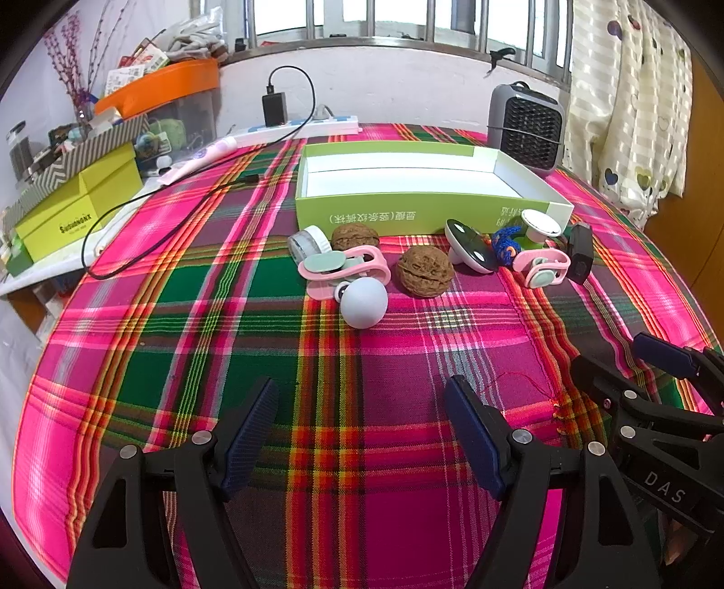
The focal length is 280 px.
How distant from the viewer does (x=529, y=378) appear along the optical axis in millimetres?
120

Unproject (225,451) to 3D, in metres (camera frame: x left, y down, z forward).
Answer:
(0.040, 0.042, 0.066)

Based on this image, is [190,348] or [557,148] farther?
[557,148]

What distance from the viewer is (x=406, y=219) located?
0.607ft

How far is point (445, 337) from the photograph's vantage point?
13.9cm

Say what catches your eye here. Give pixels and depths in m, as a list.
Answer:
- smooth pale ball (364,302): 0.130 m

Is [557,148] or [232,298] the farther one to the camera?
[557,148]

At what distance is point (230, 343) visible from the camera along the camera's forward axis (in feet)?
0.447

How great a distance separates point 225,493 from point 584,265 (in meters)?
0.240

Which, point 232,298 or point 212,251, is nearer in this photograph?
point 232,298

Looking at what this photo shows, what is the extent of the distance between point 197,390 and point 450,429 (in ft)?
0.396

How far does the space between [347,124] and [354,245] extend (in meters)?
0.376

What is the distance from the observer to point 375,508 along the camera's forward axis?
85 mm

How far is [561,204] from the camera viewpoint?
7.18 inches

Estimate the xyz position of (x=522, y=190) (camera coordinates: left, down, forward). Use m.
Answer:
(-0.180, -0.132, 0.254)

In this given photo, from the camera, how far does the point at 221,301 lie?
0.157m

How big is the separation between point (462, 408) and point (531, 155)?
377 mm

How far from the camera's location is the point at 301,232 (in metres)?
0.158
